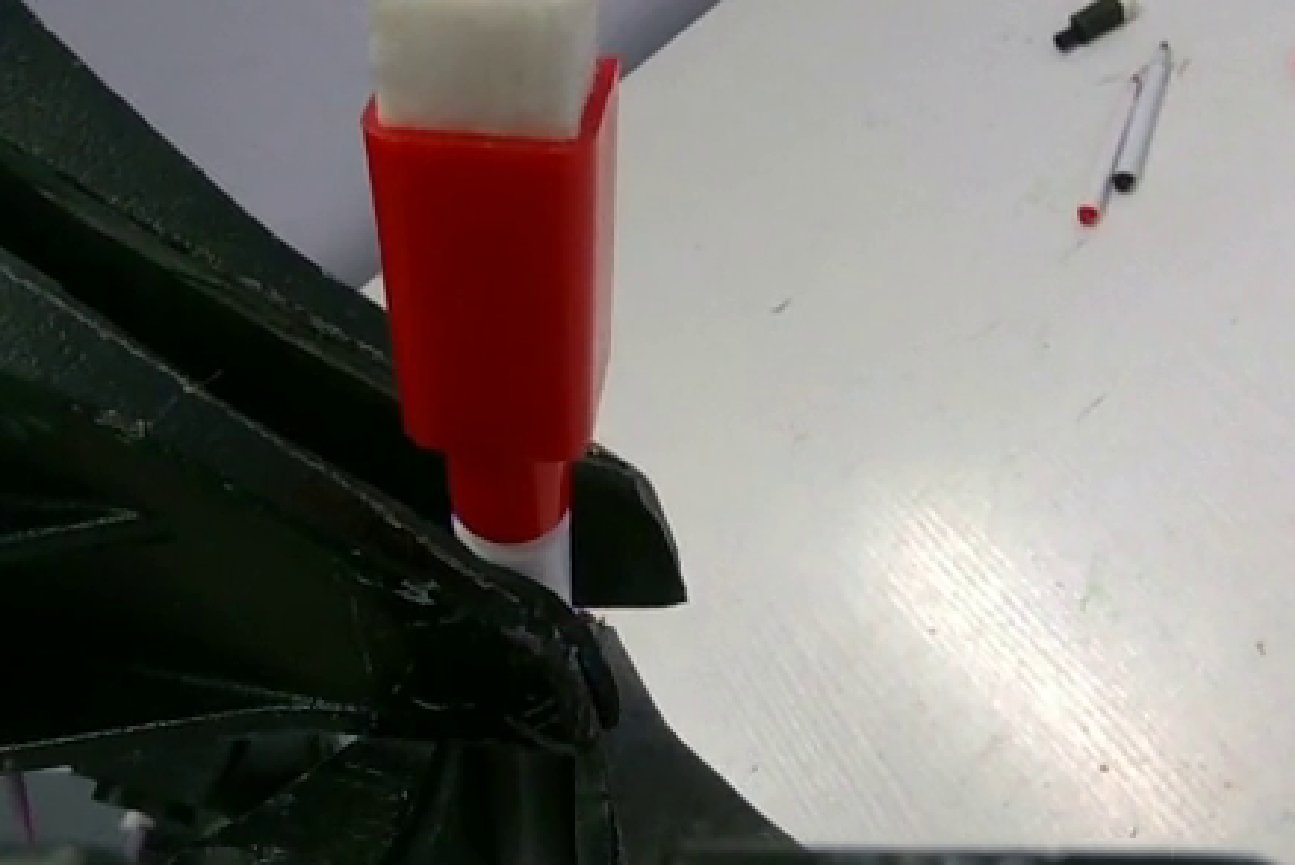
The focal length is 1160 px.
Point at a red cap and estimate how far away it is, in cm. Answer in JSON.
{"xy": [494, 225], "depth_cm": 6.6}
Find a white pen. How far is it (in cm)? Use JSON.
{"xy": [1157, 66], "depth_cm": 57.2}
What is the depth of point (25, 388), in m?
0.083
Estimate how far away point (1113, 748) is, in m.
0.456
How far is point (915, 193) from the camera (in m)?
0.604
